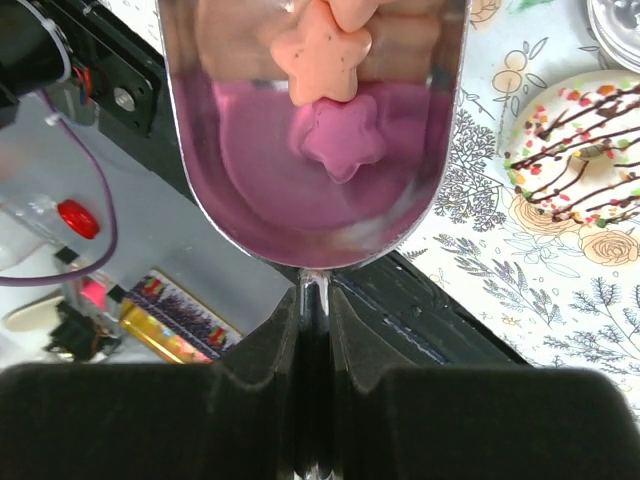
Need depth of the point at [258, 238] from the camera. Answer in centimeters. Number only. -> 12.0
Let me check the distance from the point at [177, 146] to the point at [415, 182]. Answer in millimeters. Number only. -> 280
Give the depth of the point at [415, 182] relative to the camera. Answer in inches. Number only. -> 4.6
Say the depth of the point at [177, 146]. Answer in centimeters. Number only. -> 34.2
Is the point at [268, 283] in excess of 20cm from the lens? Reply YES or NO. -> YES.
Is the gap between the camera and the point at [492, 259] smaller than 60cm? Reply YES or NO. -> YES.
